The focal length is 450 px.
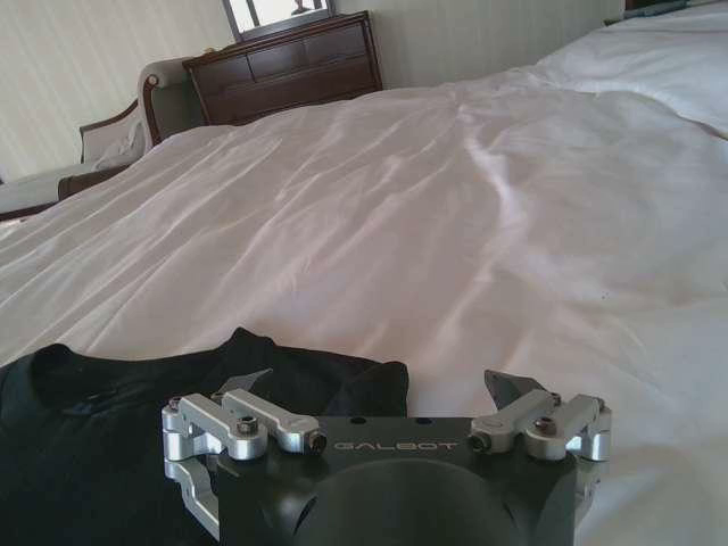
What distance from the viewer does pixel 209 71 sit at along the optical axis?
2.71 meters

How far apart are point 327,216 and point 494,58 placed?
2.99 m

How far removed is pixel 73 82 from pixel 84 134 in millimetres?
369

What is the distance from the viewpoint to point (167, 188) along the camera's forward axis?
0.84 metres

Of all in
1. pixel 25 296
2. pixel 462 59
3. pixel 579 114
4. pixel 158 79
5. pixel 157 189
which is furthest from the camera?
pixel 462 59

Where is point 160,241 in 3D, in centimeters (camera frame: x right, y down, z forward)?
(-24.9, -4.4, 56.2)

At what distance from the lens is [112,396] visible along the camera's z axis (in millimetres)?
304

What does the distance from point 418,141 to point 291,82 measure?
2.22m

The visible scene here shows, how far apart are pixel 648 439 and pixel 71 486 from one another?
0.974 ft

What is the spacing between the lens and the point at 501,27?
2.89 metres

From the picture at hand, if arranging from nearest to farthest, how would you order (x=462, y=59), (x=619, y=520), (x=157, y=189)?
(x=619, y=520) → (x=157, y=189) → (x=462, y=59)

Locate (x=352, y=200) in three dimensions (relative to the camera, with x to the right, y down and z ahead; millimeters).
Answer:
(-8, -91, 535)

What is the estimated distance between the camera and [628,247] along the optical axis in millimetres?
330

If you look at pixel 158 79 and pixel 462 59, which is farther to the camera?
pixel 462 59

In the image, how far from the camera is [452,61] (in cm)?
301.3

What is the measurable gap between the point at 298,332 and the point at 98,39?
145.01 inches

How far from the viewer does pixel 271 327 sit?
1.146 feet

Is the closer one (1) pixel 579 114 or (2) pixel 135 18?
(1) pixel 579 114

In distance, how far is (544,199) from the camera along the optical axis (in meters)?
0.42

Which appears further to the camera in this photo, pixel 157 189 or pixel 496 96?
pixel 496 96

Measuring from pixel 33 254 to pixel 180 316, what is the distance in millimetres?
412

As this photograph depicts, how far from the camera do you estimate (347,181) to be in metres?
0.61

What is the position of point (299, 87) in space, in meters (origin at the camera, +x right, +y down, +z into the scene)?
(-0.358, -1.153, 2.706)
